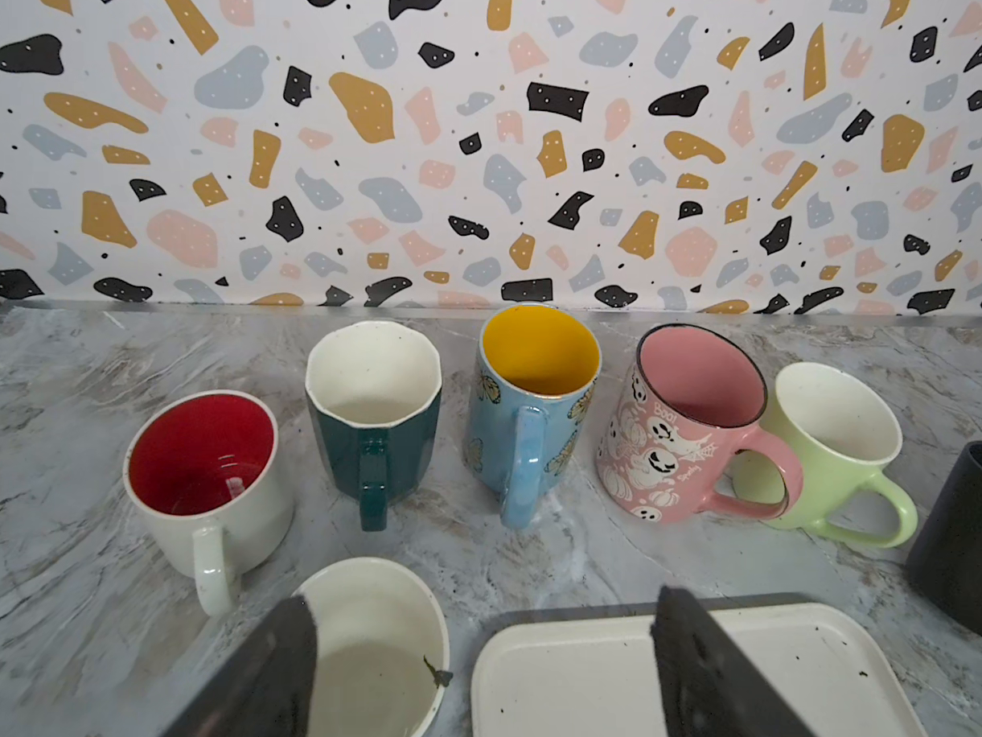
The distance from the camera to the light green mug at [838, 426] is 405 millimeters.
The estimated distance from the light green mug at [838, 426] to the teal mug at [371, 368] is 346 millimeters.
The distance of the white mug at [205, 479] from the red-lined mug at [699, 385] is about 355 millimeters.
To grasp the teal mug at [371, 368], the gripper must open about 73 millimeters.
